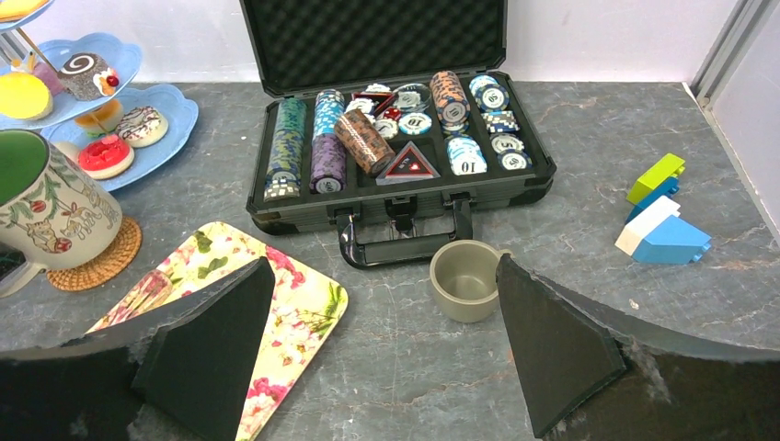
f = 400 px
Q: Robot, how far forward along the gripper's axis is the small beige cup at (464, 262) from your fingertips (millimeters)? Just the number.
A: 127
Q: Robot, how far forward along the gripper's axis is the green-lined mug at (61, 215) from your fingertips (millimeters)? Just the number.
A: 164
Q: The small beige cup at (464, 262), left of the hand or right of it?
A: right
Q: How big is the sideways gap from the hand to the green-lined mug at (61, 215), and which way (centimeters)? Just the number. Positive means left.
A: +31.5
